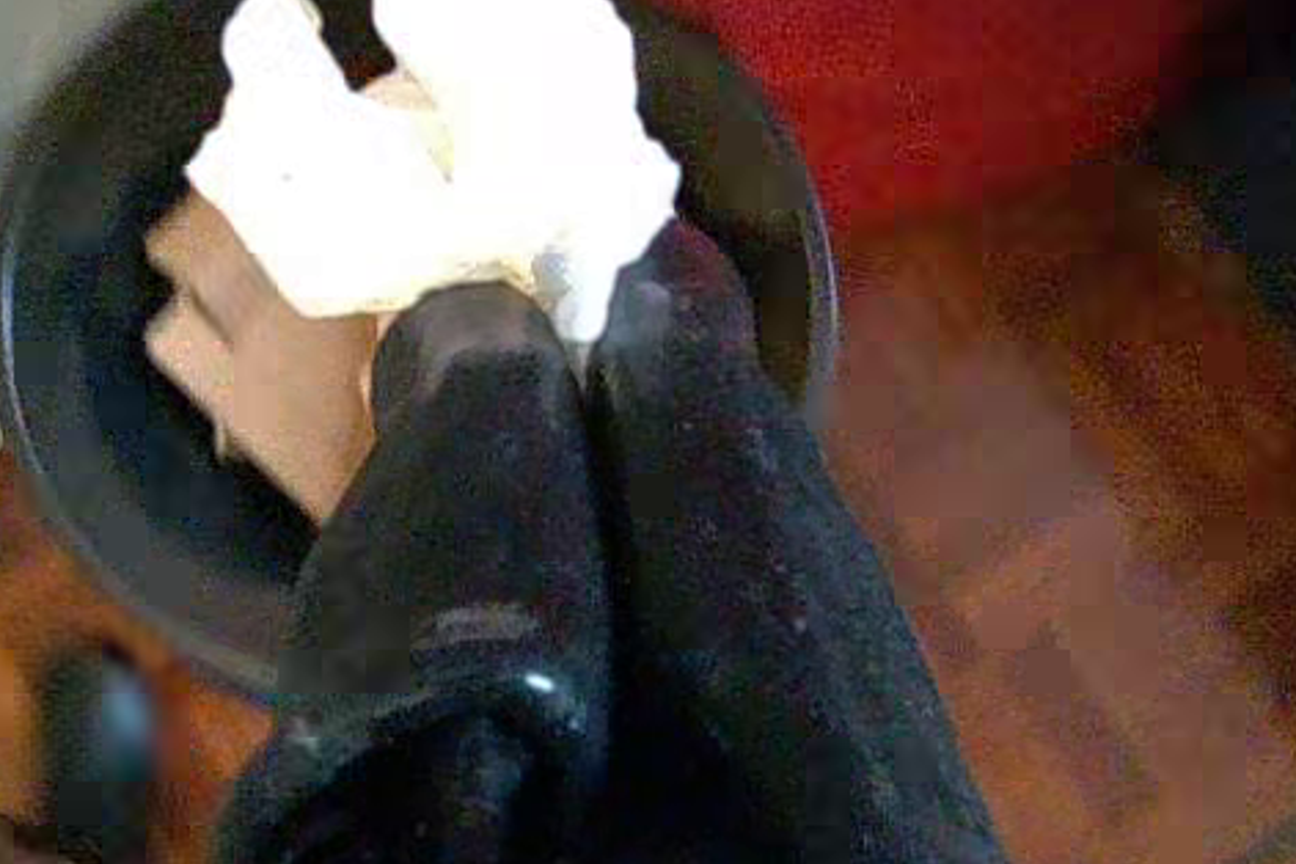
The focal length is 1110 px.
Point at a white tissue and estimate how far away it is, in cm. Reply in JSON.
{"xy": [502, 158], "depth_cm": 8.9}
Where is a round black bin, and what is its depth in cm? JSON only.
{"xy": [122, 136], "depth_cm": 44.8}
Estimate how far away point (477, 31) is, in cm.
9.4
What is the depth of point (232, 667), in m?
0.385
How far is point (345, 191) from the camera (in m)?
0.092
